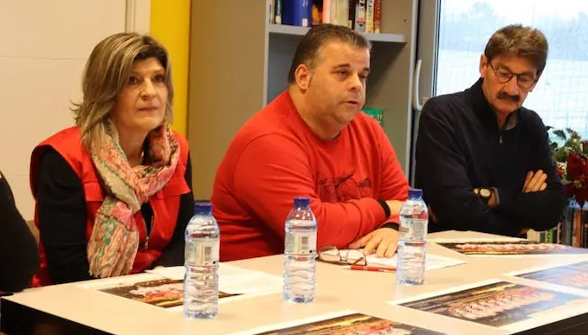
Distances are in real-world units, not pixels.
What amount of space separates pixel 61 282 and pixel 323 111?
90 centimetres

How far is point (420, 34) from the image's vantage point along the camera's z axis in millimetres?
4675

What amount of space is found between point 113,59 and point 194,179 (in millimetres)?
1626

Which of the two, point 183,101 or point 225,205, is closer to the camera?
point 225,205

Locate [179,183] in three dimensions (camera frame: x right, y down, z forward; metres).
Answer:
(-0.31, 0.05, 2.59)

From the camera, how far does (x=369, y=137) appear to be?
294 cm

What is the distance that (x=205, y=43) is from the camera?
397 centimetres

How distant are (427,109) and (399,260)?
1.12 meters

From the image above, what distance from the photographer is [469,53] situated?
4681 mm

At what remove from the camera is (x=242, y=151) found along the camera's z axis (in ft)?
8.69

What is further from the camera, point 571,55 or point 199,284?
point 571,55

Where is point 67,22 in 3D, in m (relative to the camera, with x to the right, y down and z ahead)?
(-0.86, -0.55, 3.56)

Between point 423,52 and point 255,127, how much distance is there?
2.16 metres

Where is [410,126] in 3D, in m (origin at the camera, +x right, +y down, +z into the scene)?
(0.56, -0.19, 4.50)

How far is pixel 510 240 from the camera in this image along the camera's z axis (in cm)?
289

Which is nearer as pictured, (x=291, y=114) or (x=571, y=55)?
(x=291, y=114)

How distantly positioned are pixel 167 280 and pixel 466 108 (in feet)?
4.93

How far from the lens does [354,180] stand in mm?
2821

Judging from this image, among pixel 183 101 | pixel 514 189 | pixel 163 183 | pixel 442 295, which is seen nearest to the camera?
pixel 442 295

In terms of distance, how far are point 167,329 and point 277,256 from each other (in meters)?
0.81

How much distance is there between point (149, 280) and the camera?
2089 millimetres

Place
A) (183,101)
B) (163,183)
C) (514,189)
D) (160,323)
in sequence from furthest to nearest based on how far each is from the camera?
1. (183,101)
2. (514,189)
3. (163,183)
4. (160,323)

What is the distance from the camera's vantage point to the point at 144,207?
249 centimetres
